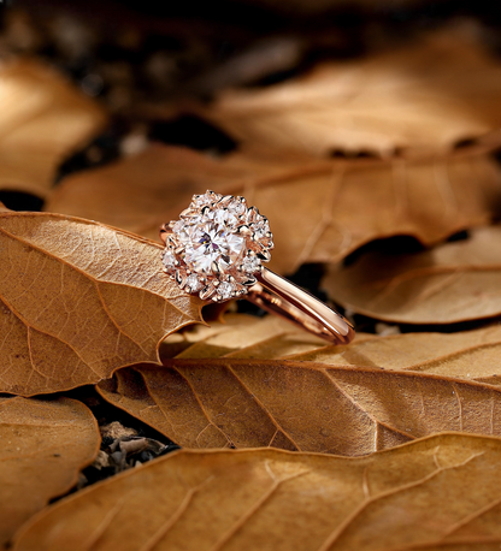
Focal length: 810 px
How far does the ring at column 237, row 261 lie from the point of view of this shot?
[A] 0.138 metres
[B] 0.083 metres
[B] 0.083 metres
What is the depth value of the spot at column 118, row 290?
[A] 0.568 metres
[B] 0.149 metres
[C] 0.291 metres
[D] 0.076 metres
[D] 0.076 metres
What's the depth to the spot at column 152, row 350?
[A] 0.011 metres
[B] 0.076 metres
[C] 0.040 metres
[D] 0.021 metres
[B] 0.076 metres
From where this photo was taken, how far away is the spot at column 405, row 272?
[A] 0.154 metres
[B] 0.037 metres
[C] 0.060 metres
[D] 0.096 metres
[D] 0.096 metres
